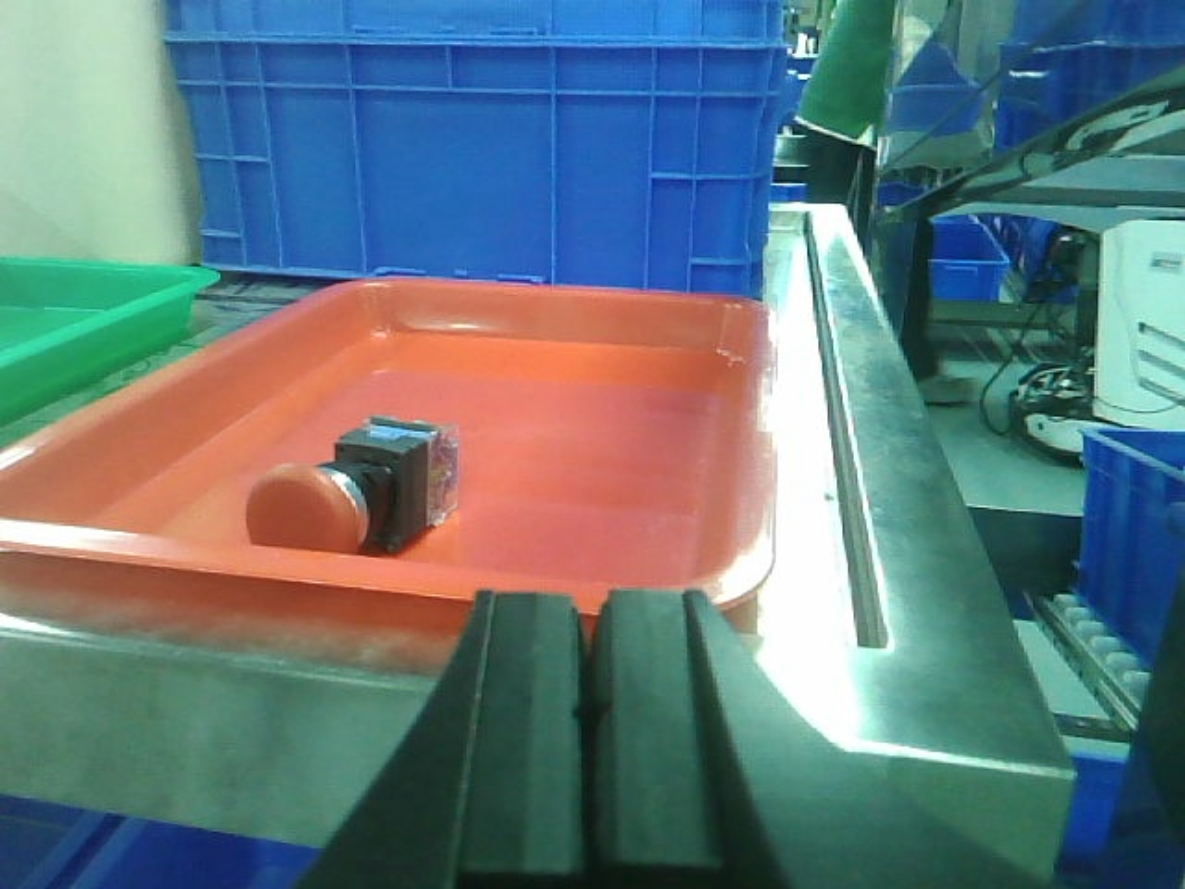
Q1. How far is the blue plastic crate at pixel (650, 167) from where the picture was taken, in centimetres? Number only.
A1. 59.3

